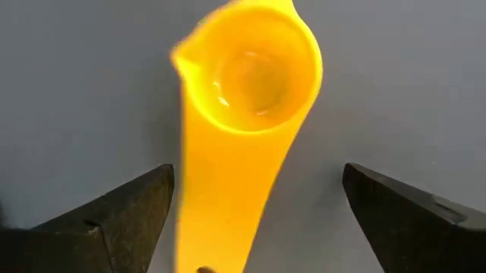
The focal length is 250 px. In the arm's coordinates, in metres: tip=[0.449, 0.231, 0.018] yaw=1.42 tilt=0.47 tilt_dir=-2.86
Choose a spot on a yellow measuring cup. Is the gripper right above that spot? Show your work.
Yellow measuring cup: at (247, 60)
Going straight down, the gripper lands at: (264, 180)
Gap right in the image ≈ -0.006 m
Gap up in the image ≈ 0.051 m
Image right, in the arm's axes = (cos(yaw), sin(yaw)) = (cos(1.42), sin(1.42)) = (0.150, 0.989)
Image up, in the arm's axes = (-sin(yaw), cos(yaw)) = (-0.989, 0.150)
Move = gap right × image right + gap up × image up = -0.006 × (0.150, 0.989) + 0.051 × (-0.989, 0.150) = (-0.051, 0.002) m
New position = tip + move = (0.449, 0.231) + (-0.051, 0.002) = (0.398, 0.233) m
Distance to move = √((-0.051)² + 0.002²) = 0.051 m
Lined up (within 0.02 m)? 0.051 ≥ 0.02, so no
